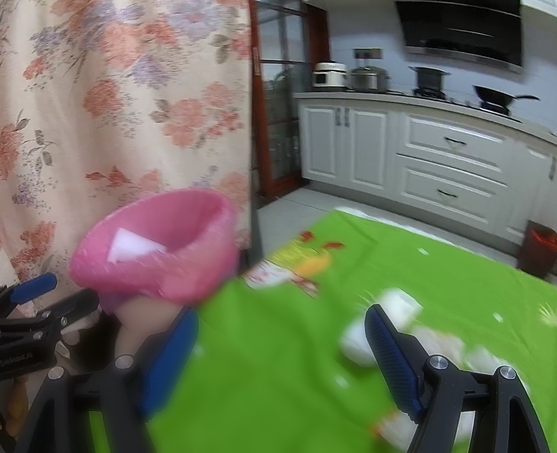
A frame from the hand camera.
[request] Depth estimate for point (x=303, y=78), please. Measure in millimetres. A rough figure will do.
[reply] about 2016 mm
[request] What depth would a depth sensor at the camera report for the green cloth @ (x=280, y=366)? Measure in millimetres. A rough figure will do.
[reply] about 213 mm
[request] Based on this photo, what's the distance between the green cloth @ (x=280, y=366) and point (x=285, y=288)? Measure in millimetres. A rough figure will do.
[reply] about 105 mm
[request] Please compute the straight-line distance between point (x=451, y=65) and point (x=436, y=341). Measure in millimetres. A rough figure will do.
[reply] about 2029 mm
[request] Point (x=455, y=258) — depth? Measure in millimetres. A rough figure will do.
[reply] about 309 mm
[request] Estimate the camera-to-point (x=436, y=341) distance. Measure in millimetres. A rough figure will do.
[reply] about 180 mm
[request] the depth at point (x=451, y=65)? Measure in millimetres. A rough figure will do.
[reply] about 1301 mm
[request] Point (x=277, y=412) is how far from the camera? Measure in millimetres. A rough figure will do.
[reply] about 172 mm
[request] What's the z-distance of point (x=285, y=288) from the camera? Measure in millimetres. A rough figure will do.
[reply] about 303 mm
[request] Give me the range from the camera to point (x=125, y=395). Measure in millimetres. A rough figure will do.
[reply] about 54 mm
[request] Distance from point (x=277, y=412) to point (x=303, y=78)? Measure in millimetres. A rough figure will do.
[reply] about 2358 mm
